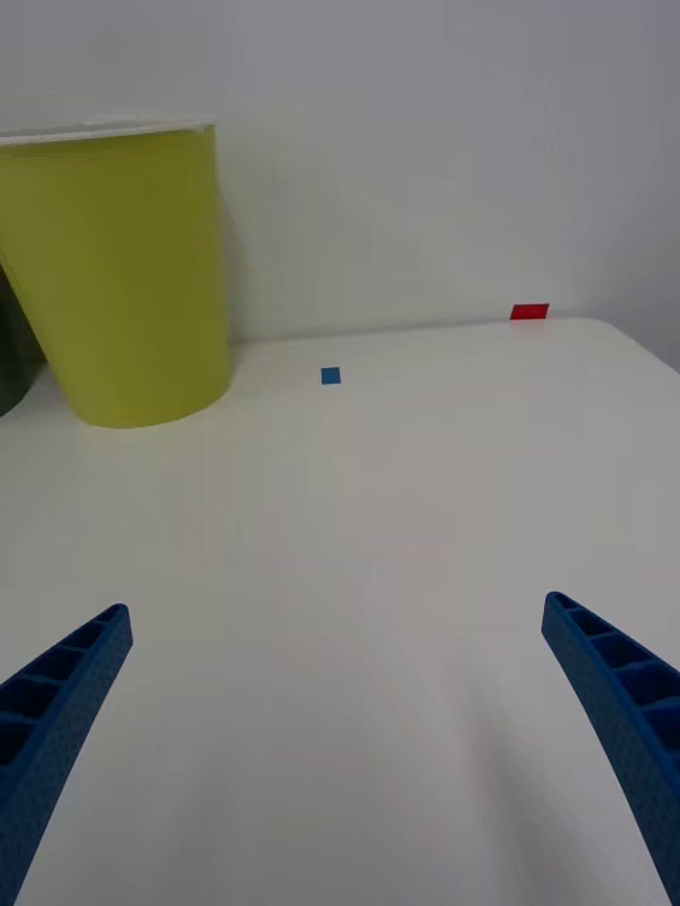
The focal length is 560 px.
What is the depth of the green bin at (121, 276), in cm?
44.5
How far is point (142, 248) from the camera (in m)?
0.412
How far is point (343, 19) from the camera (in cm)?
48.7
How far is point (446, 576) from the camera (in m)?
0.329
